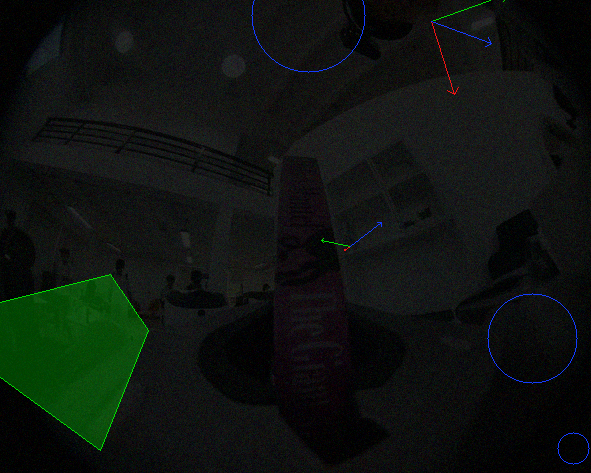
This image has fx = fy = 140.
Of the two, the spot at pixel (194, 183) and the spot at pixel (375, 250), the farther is the spot at pixel (194, 183).
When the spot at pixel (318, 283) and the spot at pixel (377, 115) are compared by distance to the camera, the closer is the spot at pixel (318, 283).
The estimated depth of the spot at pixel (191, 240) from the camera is 356.3 centimetres.
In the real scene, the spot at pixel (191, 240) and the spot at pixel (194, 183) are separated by 255.3 centimetres, point to point.
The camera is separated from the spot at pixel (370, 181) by 108.1 centimetres.
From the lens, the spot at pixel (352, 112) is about 141.0 centimetres away.
